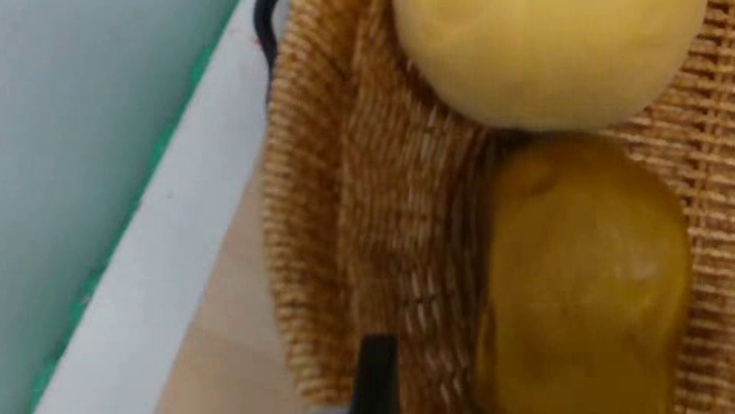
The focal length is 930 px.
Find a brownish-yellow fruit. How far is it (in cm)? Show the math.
Location: (591, 257)
Edge pixels: (484, 312), (683, 329)
Span in pixels = √((683 - 484)² + (329 - 312)²) = 200 px
True span ≈ 4.6 cm
Depth = focal length × true span / span in pixels = 930 × 4.6 / 200 = 21.4 cm
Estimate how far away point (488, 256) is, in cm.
22.8
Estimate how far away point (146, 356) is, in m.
0.300
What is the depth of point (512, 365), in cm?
21.2
